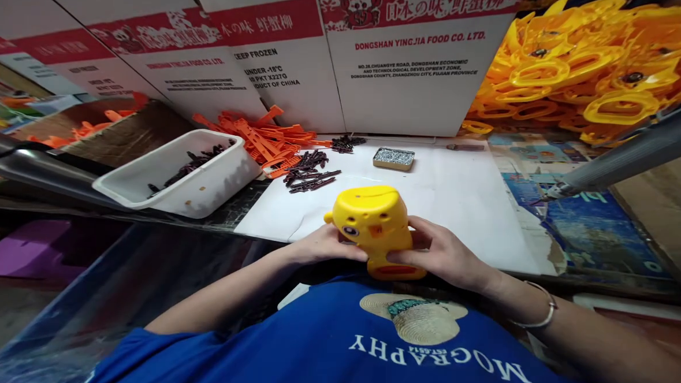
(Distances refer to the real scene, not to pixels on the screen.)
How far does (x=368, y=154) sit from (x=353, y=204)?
319 mm

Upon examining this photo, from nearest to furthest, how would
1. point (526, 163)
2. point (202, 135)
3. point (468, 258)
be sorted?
1. point (468, 258)
2. point (526, 163)
3. point (202, 135)

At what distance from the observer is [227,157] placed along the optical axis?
0.381 metres

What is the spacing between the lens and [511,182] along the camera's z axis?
0.356 meters

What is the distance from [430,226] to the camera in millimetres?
223

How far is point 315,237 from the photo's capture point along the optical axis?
257 mm

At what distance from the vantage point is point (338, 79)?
40.4 cm

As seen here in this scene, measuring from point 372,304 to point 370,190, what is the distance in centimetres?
17.1

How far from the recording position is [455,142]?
1.464 feet

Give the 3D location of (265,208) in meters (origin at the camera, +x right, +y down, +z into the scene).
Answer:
(-0.163, 0.049, 0.412)

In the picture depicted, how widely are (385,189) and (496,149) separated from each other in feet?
1.377

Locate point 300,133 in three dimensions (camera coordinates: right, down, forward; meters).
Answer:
(-0.109, -0.213, 0.507)

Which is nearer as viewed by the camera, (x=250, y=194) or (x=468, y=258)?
(x=468, y=258)

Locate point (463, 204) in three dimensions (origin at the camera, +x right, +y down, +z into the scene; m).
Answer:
(0.241, 0.034, 0.342)

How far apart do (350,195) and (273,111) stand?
0.399 meters

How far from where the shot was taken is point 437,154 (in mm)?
432

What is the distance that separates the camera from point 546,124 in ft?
1.476

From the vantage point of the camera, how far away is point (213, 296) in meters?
0.250

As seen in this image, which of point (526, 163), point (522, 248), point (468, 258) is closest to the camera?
point (468, 258)

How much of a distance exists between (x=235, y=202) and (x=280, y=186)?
0.110m

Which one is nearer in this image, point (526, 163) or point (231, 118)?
point (526, 163)

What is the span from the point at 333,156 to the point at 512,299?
44.6 cm
